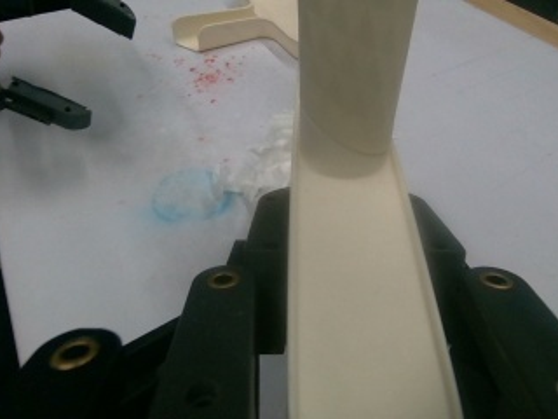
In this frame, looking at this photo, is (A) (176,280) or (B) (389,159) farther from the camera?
(A) (176,280)

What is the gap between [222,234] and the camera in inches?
8.74

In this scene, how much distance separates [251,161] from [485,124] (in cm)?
18.5

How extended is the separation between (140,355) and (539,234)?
0.237 metres

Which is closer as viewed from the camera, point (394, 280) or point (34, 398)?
point (34, 398)

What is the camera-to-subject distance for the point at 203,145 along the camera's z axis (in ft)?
0.886

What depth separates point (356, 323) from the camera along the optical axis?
0.071 m

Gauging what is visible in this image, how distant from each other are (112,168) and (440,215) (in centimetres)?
21.3

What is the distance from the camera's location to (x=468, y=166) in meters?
0.256

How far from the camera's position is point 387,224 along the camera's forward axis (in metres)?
0.085

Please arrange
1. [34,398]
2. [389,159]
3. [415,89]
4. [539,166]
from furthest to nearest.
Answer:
[415,89], [539,166], [389,159], [34,398]

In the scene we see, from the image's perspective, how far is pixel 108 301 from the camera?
198 millimetres

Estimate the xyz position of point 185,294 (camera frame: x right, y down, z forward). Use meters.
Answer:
(-0.047, 0.043, 0.199)

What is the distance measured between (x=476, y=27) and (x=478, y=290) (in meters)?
0.425

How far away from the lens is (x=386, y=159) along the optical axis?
9.7cm

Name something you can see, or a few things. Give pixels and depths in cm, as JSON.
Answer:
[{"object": "cream brush", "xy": [358, 262], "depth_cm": 7.9}]

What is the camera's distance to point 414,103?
30.2cm

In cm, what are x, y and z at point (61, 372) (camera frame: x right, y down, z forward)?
(-3.1, 2.4, 5.8)
